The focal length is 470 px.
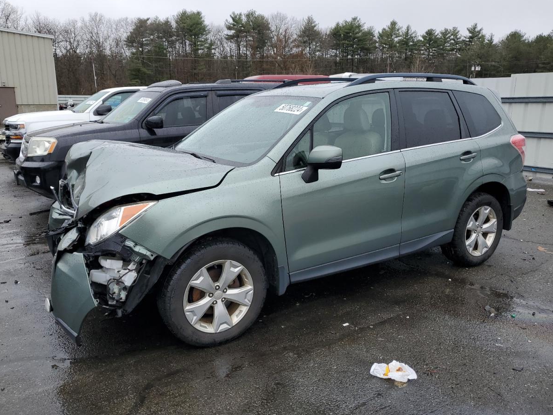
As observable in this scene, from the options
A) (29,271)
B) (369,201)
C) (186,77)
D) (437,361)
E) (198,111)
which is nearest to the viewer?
(437,361)

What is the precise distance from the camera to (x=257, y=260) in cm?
350

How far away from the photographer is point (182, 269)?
3.19 m

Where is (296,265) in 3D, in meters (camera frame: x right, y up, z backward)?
(0.16, -0.46, -3.70)

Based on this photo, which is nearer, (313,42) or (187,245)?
(187,245)

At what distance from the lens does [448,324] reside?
12.8 ft

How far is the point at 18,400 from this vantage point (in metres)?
2.88

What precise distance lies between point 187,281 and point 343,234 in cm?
138

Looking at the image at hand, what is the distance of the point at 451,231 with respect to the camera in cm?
474

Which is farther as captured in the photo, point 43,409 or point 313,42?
point 313,42

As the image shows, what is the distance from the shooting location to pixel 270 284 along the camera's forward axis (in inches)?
148

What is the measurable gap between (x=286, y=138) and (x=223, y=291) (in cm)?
127

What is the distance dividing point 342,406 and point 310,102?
240cm

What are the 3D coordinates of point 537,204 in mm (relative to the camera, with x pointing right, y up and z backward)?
(4543, 56, -8214)

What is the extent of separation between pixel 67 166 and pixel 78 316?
1863 millimetres

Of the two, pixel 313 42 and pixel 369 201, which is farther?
pixel 313 42

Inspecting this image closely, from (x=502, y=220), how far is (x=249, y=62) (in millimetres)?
62127

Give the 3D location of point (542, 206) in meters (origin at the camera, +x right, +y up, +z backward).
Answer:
(4.54, 0.02, -8.06)

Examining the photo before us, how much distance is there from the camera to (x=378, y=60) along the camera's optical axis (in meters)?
64.4

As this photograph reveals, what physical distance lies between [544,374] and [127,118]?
6.30 metres

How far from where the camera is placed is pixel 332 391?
2.98 m

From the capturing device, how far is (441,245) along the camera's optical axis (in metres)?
4.94

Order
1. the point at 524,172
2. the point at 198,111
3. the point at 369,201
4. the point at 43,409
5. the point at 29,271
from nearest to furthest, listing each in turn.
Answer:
the point at 43,409
the point at 369,201
the point at 29,271
the point at 198,111
the point at 524,172
